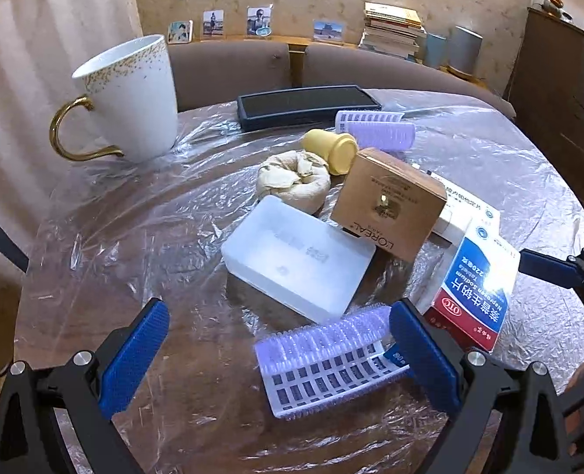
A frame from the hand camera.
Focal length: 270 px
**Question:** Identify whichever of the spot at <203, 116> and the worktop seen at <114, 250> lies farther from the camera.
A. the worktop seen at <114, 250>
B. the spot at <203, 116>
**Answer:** B

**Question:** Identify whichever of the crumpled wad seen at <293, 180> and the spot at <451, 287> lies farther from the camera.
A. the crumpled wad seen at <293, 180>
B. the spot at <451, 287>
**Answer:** A

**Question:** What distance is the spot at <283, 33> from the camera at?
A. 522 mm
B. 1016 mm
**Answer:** B

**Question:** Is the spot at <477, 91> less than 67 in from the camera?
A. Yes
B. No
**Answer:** A

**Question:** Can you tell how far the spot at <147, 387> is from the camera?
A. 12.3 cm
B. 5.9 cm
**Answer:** A

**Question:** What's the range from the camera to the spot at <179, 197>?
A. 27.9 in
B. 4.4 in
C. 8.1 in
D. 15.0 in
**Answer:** C

